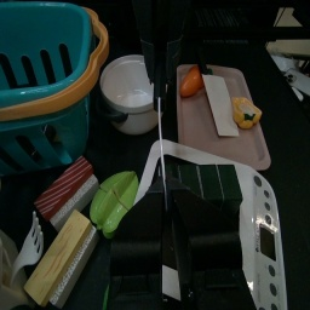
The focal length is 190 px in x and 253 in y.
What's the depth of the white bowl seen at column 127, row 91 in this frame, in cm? It's roughly 35.9 cm from the lens.
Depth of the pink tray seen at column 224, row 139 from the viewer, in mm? It's 326 mm away.
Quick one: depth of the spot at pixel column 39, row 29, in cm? Roughly 29.4 cm.
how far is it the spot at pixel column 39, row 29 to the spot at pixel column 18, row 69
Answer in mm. The distance is about 67 mm.
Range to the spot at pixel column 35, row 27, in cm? I'd say 29.0 cm.
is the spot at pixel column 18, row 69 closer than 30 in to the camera yep
